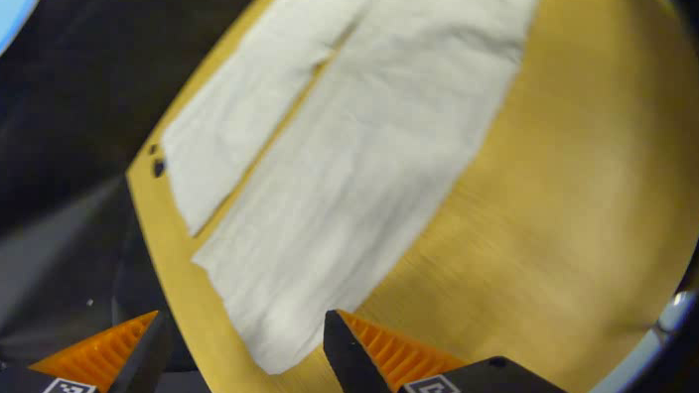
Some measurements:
Question: Which of the black booth wall near <7, 140> and the spot at pixel <23, 7> is the camera farther from? Answer in a sentence.
Answer: Comparing how far the black booth wall near <7, 140> and the spot at pixel <23, 7> are from the camera, the farther is the black booth wall near <7, 140>.

Question: Depth estimate for the spot at pixel <38, 53>, please. Answer in a sentence.
Answer: The image puts the spot at pixel <38, 53> at a depth of 21.7cm.

Question: Tell me the distance from the camera to the spot at pixel <30, 178>. Answer in a sentence.
Answer: The camera is separated from the spot at pixel <30, 178> by 30.8cm.

Question: Give the depth of the spot at pixel <85, 378> relative to the camera. Answer in a sentence.
Answer: The distance from the camera to the spot at pixel <85, 378> comes out to 6.2cm.

Question: What's the camera depth reading for the spot at pixel <57, 212>? Answer in a sentence.
Answer: In this image, the depth of the spot at pixel <57, 212> is roughly 37.8cm.

Question: Estimate how far from the lens the spot at pixel <43, 89> is. Answer in a sentence.
Answer: The camera sees the spot at pixel <43, 89> at a depth of 25.6cm.

